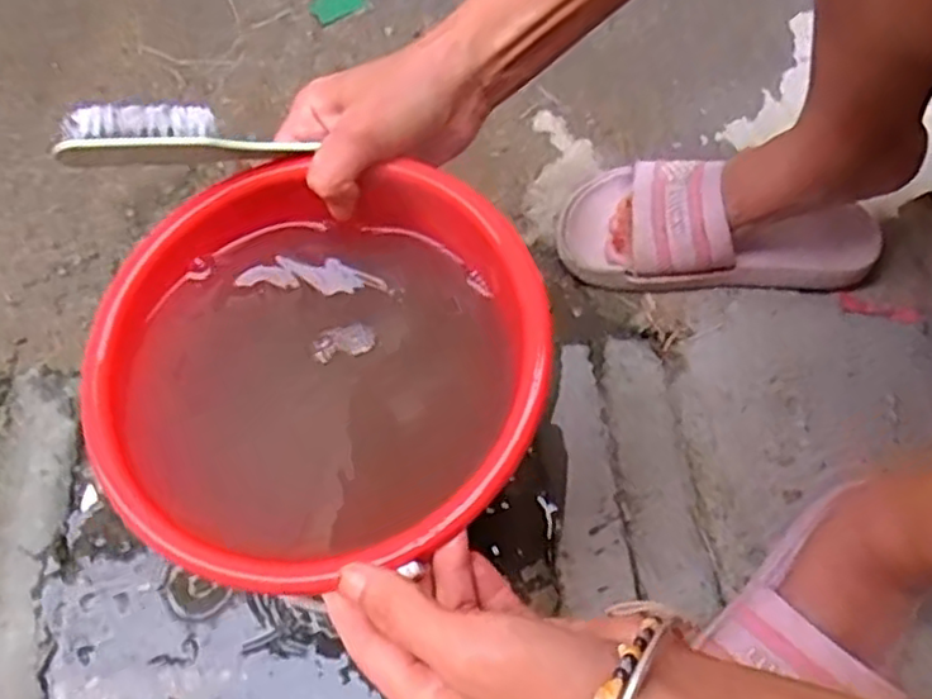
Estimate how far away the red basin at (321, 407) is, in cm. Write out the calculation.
Edge pixels: (82, 376), (553, 376)
Real size ≈ 21.7 cm
Size in the image = 553 − 82 = 471 px
Focal length ≈ 810 px
Depth = focal length × real size ÷ size in the image = 810 × 21.7 ÷ 471 = 37.3 cm
